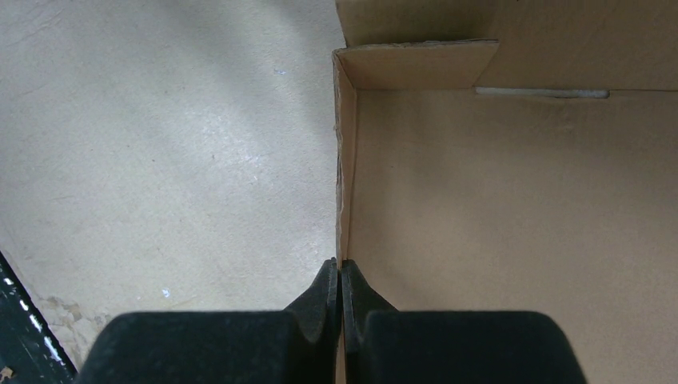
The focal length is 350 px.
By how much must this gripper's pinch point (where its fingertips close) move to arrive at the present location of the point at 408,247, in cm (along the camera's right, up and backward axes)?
(3.5, -0.1, -3.6)

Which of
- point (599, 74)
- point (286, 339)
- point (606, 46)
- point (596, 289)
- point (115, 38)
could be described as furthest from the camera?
point (115, 38)

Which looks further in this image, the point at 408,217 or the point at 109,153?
the point at 109,153

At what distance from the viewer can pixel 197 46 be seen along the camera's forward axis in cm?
20.0

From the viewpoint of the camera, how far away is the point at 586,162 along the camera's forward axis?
0.540ft

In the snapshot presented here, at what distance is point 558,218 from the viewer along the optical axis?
0.169 m

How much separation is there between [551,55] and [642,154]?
7.3 centimetres

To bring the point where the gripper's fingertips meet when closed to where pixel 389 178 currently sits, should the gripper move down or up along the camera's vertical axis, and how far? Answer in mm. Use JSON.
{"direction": "up", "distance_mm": 35}

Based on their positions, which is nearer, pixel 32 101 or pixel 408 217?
pixel 408 217

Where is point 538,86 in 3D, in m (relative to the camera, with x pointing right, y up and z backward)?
(0.091, 0.052, -0.163)

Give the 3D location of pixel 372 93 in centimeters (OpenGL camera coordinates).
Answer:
(1.4, 5.4, -18.1)

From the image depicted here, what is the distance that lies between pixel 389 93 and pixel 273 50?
7.0 cm

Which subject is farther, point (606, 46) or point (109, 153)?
point (109, 153)

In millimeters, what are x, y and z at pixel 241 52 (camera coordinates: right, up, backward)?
(-59, 82, -195)

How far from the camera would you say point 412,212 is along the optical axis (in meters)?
0.182

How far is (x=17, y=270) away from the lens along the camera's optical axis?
0.793 feet

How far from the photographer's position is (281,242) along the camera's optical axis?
0.201 metres

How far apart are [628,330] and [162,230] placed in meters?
0.260

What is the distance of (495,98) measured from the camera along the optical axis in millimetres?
170

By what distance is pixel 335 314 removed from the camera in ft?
0.278

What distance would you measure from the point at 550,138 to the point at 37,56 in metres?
0.310

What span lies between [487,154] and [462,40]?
0.066 m

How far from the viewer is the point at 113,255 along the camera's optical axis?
0.225 meters

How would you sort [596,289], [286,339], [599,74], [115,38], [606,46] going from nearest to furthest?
[286,339] → [606,46] → [599,74] → [596,289] → [115,38]

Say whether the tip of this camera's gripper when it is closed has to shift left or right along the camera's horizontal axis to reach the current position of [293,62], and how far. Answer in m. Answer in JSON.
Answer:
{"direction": "left", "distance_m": 0.027}

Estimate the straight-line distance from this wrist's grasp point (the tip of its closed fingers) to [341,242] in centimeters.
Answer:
3.0
